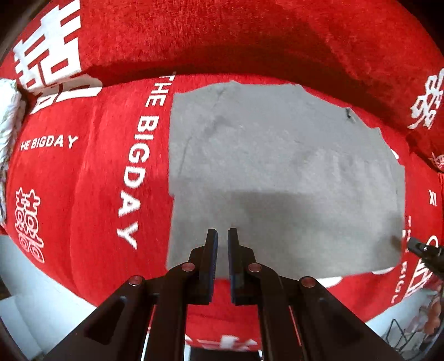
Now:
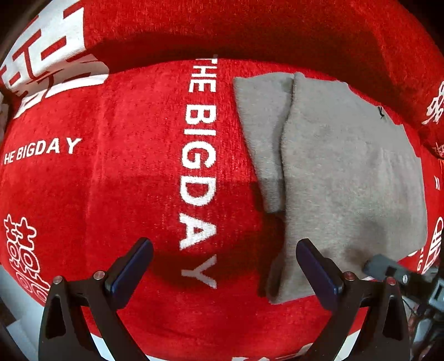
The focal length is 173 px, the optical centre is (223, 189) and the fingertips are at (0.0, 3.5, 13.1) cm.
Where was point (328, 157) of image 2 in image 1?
[234, 156]
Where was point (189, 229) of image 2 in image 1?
[125, 202]
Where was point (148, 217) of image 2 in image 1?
[104, 193]
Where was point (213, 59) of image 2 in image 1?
[171, 76]
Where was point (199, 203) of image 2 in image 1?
[133, 185]
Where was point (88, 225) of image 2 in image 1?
[75, 199]
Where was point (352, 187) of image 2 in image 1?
[259, 185]
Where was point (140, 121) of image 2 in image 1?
[113, 128]
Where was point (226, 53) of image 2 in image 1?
[184, 70]
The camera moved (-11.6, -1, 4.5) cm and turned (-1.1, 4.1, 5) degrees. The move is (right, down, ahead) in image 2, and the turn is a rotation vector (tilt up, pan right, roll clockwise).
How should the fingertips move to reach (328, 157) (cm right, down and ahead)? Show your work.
In image 1: (234, 156)
Lens distortion: too large to triangulate
Depth by eye ≈ 15.7 cm
Right of the camera ≈ 11.1 cm
Down from the camera ≈ -3.4 cm
Offset = (right, down, depth) - fingertips = (11.1, -3.4, 15.7) - (0.0, 3.5, 13.1) = (11.1, -6.9, 2.6) cm
Is that point where the fingertips would close? no
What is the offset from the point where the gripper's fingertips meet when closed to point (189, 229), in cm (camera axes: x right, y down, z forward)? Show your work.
In image 1: (125, 202)
Lens distortion: too large to triangulate
Depth by eye ≈ 15.5 cm
Right of the camera = (x - centre x) * depth / focal length = (189 - 223) * 15.5 / 173 = -3.0 cm
Down from the camera = (y - centre y) * depth / focal length = (229 - 189) * 15.5 / 173 = 3.6 cm
Offset = (right, down, depth) - fingertips = (-3.0, 3.6, 15.5) - (0.0, 3.5, 13.1) = (-3.0, 0.1, 2.4) cm
Is that point where the fingertips would close? no
